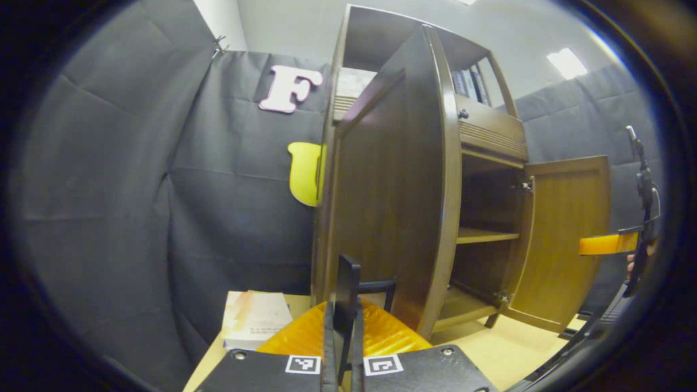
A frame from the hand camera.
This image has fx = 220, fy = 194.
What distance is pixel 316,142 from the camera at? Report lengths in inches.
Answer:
39.2 inches
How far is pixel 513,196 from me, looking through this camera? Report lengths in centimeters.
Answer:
53.4 centimeters
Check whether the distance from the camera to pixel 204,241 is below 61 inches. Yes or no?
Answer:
yes
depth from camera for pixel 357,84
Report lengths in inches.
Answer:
15.8 inches
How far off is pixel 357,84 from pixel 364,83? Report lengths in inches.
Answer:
0.6 inches
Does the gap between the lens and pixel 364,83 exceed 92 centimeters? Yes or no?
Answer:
no
